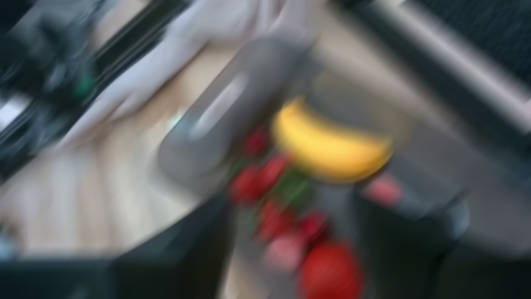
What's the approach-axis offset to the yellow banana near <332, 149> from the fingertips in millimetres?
93 millimetres or so.
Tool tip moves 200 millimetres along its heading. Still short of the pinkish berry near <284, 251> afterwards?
No.
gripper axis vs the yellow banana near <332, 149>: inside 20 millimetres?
No.
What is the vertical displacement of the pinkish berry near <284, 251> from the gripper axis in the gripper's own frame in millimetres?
Roughly 81 millimetres down.
